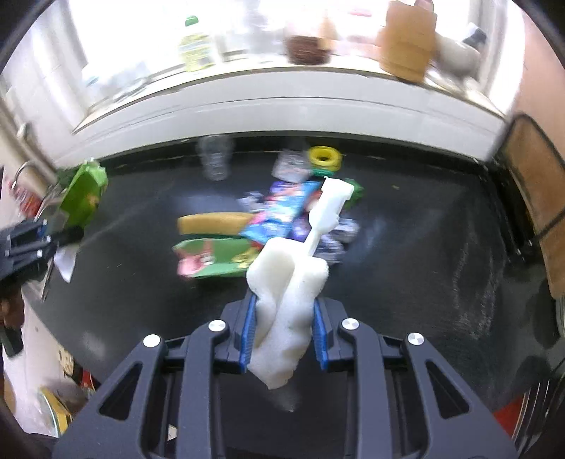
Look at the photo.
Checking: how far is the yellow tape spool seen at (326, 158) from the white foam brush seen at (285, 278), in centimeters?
32.0 cm

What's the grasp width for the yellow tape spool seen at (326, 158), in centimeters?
6.1 cm

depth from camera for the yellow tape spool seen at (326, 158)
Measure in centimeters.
38.6 cm

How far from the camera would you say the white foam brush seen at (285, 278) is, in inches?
4.8 in

